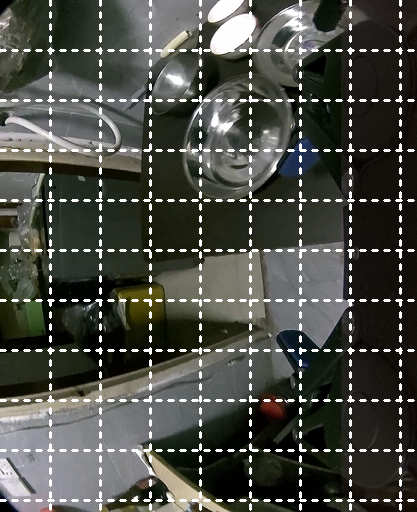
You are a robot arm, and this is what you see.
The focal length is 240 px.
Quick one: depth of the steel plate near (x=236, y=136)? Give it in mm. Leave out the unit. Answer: 280
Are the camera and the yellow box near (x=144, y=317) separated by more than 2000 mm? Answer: No.
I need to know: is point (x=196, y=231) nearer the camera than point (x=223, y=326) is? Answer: Yes.
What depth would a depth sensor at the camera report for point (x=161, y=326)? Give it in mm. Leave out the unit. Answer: 1638
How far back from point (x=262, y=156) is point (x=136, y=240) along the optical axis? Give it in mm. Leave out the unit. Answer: 851
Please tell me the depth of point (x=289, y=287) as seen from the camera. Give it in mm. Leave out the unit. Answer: 1041
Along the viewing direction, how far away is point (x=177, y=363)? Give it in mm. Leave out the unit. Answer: 768
